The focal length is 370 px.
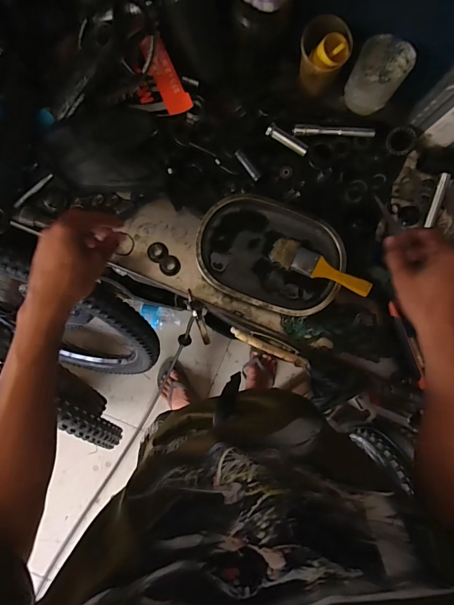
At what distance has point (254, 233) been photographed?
56.8cm

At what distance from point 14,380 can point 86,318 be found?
863 mm

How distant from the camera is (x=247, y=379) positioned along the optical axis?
4.452ft

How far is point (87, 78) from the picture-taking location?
51.4 centimetres

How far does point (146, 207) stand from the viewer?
1.901 feet

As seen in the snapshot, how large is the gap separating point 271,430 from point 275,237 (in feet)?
0.908

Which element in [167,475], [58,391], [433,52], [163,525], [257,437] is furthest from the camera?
[58,391]

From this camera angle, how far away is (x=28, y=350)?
0.379m

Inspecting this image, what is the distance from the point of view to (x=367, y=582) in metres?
0.203

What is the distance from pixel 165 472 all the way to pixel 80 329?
102.5 cm

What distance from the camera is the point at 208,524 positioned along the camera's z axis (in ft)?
0.904

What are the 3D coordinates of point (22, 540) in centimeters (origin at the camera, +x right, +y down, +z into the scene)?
(-19.7, 22.9, 35.8)

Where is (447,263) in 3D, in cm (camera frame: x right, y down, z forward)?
(23.1, -4.0, 39.1)

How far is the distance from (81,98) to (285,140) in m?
0.299

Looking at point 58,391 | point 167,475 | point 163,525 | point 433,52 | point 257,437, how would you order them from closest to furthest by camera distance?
1. point 163,525
2. point 167,475
3. point 257,437
4. point 433,52
5. point 58,391

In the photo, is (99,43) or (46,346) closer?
(46,346)

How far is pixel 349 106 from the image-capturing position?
0.587m

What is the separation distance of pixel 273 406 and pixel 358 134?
0.435 m

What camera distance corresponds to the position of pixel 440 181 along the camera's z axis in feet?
1.851

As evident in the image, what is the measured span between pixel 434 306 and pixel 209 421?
31.1cm

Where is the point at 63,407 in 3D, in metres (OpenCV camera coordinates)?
(-0.351, 0.226, 0.798)

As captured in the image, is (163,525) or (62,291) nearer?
(163,525)

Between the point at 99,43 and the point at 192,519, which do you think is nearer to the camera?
the point at 192,519
